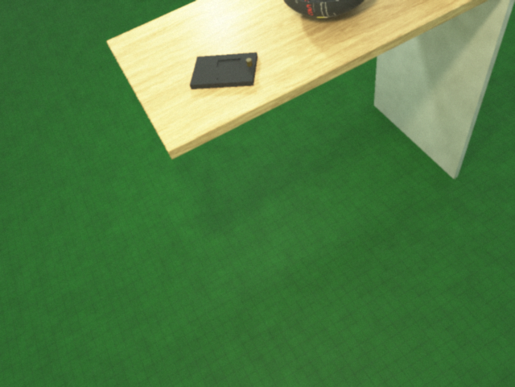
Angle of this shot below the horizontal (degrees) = 54
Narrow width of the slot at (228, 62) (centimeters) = 2.6
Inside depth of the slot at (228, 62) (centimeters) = 0.3
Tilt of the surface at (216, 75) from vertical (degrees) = 90
